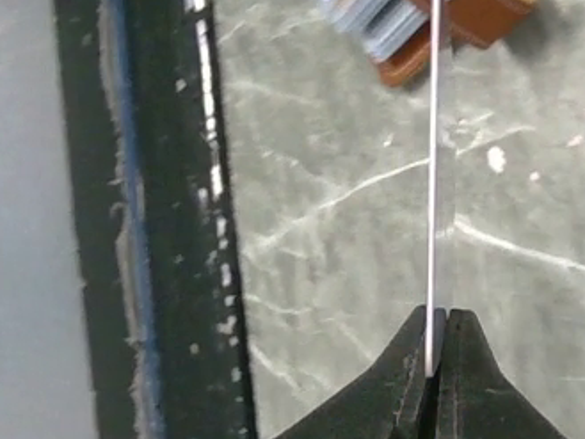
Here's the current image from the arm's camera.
Q: What is the depth value of pixel [560, 187] (centimeters)? No need to be exact. Just the number.
A: 22
Q: Looking at this photo, what's the depth of pixel [79, 317] (centimeters)? No need to be exact. Just the number.
A: 43
Q: How far does pixel [130, 336] lie from the point of view of this shot (centimeters)? No need to be exact. Just the number.
A: 39
Q: I'd like to know the distance between pixel [335, 281] and pixel [169, 415]. Give it in centimeters. No need to be exact. Just the number.
A: 13
Q: What's the z-distance of pixel [169, 415] from the camera (centimeters)? No need to be exact. Just the number.
A: 38
Q: How far does pixel [335, 281] lie from the point of view of this shot (centimeters)? No need to be exact. Just the number.
A: 30
